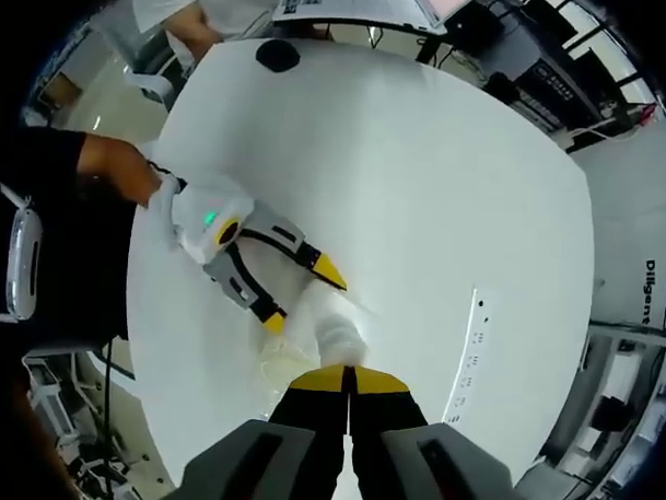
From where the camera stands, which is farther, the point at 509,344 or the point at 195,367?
the point at 509,344

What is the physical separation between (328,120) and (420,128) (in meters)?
0.144

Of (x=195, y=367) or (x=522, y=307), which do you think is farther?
(x=522, y=307)

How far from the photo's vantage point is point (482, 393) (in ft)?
0.965

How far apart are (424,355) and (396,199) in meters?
0.222

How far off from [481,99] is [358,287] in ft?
1.548

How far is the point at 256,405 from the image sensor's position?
0.262 meters

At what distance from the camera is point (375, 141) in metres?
0.299

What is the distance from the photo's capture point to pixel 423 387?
0.283 meters

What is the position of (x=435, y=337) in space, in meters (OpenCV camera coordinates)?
(0.147, 0.124, 0.290)

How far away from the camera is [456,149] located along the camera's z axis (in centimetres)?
31.4

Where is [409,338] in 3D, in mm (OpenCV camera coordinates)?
(104, 120, 286)

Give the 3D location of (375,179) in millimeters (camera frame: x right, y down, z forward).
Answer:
(56, -93, 294)

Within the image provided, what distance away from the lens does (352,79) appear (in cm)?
30.5

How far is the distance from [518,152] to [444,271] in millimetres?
339

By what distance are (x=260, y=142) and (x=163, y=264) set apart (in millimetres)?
215

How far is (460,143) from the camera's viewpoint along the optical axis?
1.039ft

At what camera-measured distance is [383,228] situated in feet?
0.954

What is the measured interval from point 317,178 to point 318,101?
0.437 feet

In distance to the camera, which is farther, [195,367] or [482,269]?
[482,269]

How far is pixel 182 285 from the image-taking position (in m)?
0.260
